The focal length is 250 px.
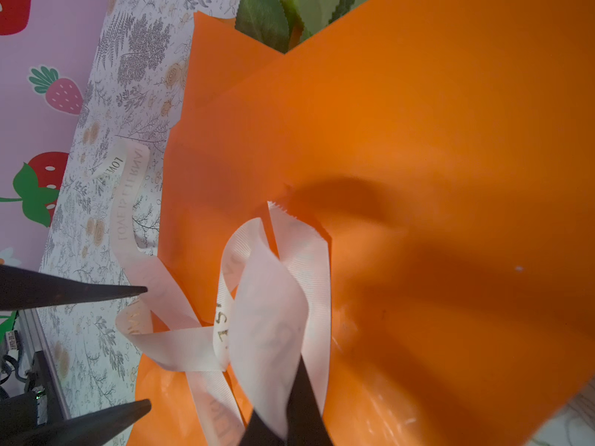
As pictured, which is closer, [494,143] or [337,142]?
[494,143]

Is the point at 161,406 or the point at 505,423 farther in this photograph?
the point at 161,406

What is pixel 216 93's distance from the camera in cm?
16.5

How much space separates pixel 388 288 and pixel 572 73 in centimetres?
8.1

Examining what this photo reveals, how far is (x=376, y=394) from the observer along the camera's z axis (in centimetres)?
10.7

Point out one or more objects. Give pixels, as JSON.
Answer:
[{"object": "cream ribbon", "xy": [265, 309]}]

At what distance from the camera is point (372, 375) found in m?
0.109

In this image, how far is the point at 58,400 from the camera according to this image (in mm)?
368

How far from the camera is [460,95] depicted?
0.083m

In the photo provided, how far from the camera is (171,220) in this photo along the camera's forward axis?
0.200m

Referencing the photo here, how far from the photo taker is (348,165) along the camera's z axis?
0.354 ft

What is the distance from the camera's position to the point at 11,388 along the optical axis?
434 mm

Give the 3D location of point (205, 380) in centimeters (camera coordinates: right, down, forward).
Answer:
(-6.0, 9.6, 16.2)

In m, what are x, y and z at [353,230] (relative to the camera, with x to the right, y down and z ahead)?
(0.024, 0.003, 0.110)

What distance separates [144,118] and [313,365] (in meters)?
0.355

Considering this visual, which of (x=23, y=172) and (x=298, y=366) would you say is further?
(x=23, y=172)

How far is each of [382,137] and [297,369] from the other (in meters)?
0.083

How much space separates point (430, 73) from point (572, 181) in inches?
1.97
